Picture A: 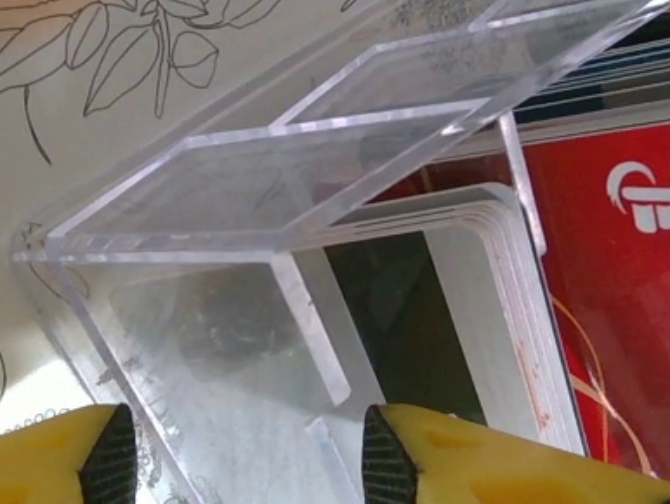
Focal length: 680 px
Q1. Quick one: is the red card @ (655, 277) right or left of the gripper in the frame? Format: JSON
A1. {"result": "right"}

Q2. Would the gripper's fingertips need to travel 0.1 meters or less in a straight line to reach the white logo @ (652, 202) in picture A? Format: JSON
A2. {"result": true}

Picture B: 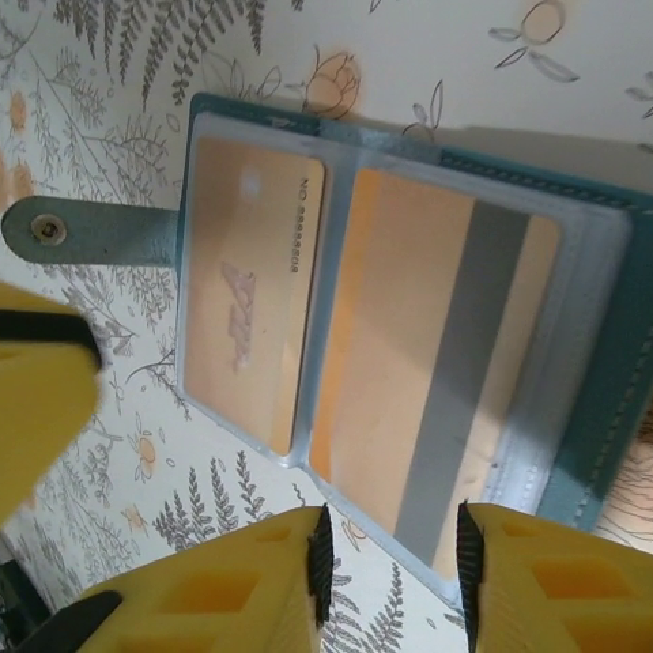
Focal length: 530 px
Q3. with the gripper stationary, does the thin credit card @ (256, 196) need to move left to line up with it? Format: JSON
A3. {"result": false}

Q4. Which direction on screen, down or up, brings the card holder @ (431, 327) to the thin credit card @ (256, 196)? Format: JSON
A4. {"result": "up"}

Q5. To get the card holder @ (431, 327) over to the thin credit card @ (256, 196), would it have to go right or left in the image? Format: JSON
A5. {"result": "left"}

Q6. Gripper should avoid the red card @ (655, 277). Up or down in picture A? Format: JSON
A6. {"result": "down"}

